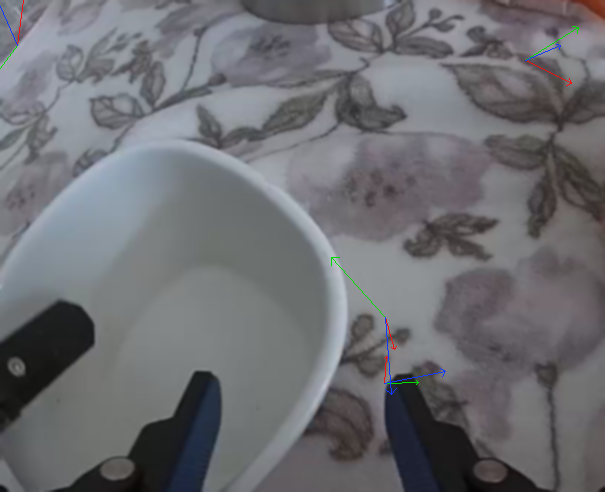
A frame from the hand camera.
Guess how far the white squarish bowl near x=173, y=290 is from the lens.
17.8 cm.
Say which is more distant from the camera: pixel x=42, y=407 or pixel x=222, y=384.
Pixel x=222, y=384.
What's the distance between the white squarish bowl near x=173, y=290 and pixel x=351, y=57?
14.4 cm.
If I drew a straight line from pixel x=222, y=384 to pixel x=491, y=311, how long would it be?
10.1 cm.
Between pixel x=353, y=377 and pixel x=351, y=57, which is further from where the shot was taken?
Pixel x=351, y=57.
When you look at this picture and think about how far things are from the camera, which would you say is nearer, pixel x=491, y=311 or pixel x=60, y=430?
Pixel x=60, y=430.
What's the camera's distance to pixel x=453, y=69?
19.3 cm.
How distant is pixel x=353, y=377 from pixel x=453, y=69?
14.5 cm.
